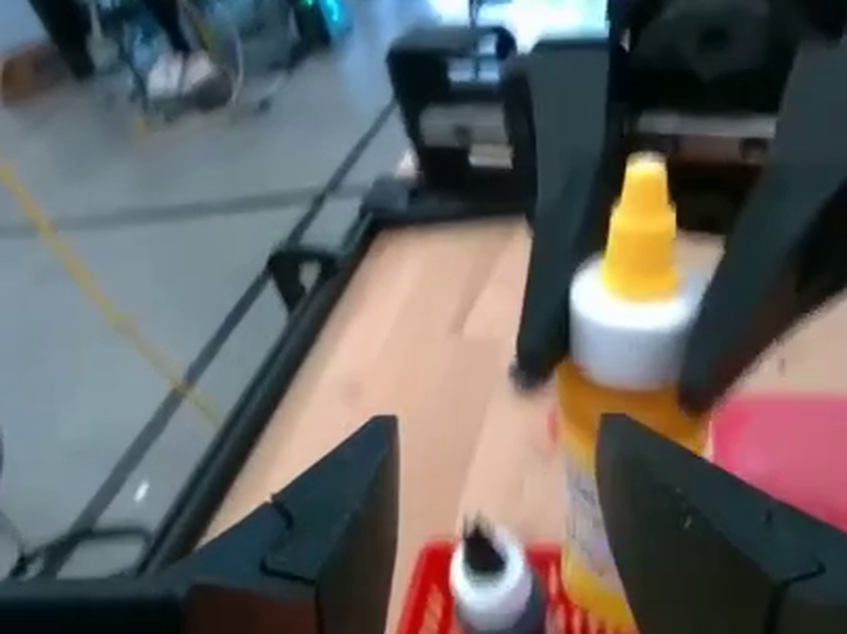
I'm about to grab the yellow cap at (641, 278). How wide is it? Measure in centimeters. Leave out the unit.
1.1
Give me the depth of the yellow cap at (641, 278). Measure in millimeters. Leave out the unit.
118
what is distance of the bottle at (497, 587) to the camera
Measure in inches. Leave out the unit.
8.9
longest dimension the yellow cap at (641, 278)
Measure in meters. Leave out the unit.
0.025
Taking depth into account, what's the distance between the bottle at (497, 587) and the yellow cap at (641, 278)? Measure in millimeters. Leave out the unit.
147
